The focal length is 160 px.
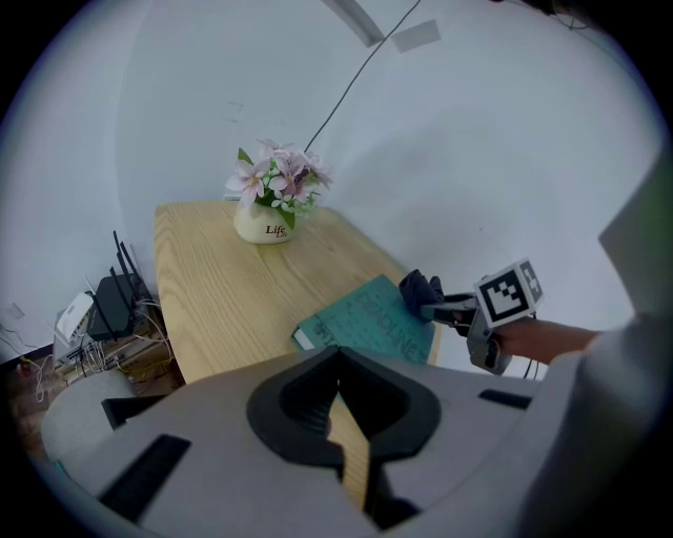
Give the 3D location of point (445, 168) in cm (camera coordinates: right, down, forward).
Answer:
(35.1, -32.0, 39.9)

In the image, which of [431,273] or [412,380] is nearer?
[412,380]

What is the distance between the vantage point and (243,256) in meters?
0.253

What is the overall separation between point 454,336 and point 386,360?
0.595 m

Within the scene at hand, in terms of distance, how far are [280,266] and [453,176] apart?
1.853 ft

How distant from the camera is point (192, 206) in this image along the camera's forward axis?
0.279 meters

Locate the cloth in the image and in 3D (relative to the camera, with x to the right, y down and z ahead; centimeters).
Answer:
[417,290], at (15.4, 4.1, 27.6)

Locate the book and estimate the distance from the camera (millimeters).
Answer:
(368, 314), 239 millimeters

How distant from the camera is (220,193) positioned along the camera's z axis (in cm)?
44.0

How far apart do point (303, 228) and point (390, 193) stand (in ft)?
1.154

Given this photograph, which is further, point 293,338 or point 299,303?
point 299,303

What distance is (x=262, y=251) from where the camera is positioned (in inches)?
11.24

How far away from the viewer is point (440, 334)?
0.356 metres

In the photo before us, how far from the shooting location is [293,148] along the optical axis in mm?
221

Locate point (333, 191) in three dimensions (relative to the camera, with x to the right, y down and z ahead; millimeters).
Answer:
(-8, -352, 684)

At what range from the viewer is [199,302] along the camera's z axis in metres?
0.163

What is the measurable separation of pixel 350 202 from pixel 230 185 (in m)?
0.526

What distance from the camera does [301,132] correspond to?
465mm

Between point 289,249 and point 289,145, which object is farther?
point 289,249
